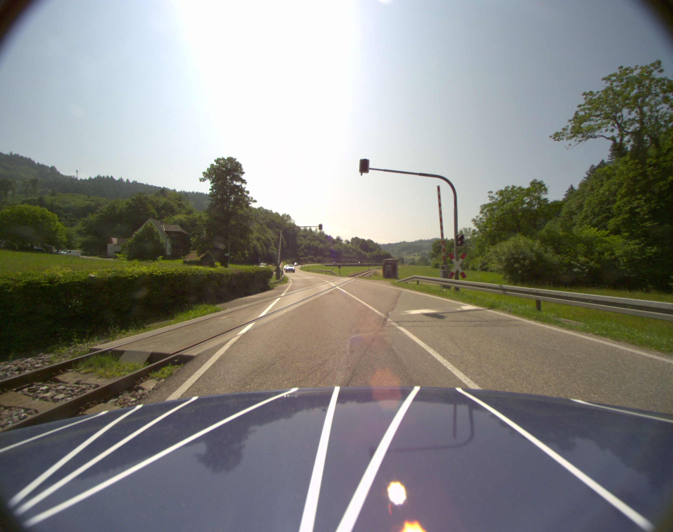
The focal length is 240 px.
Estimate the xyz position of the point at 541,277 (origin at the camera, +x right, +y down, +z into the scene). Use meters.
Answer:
(18.18, 0.82, 21.10)

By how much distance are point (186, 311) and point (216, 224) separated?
52.9 metres

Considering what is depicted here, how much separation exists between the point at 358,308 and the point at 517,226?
31.9m

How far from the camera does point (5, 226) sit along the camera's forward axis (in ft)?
179

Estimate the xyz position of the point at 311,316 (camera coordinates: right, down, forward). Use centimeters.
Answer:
(-83, 153, 757)

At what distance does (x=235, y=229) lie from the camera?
2294 inches

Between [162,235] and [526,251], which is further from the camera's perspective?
[162,235]

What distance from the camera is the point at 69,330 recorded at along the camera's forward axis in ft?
18.6

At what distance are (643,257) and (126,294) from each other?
103 ft

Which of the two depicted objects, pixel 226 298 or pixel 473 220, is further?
pixel 473 220

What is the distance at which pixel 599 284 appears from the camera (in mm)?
21176

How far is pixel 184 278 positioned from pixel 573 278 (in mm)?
29845

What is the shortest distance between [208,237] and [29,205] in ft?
153

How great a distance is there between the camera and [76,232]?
68.3 metres

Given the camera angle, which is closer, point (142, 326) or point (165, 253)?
point (142, 326)

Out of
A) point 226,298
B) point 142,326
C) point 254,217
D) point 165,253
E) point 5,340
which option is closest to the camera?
point 5,340

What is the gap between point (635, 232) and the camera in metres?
19.1

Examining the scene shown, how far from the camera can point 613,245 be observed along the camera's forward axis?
840 inches

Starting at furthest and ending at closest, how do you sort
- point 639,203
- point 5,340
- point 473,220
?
point 473,220
point 639,203
point 5,340

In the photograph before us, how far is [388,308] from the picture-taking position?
8445 mm

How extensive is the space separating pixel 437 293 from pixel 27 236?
308 feet

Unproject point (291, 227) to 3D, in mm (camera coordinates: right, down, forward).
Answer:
(-5129, -4590, 26253)

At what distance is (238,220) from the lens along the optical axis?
56122 millimetres
